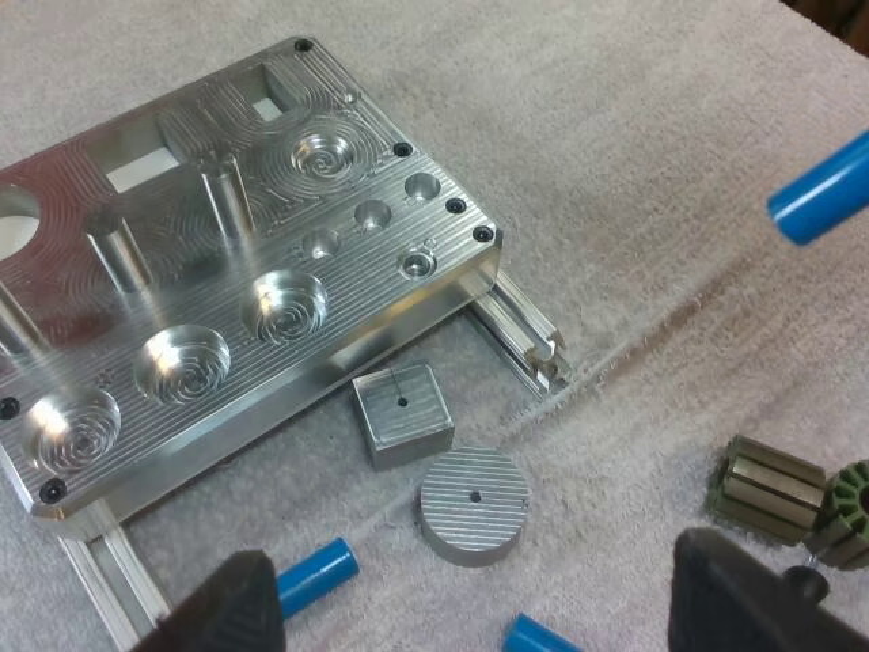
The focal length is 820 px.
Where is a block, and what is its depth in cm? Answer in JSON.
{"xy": [402, 414], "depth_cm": 39.1}
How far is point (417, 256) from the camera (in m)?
0.40
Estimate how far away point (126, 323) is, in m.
0.38
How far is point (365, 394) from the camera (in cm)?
39.6
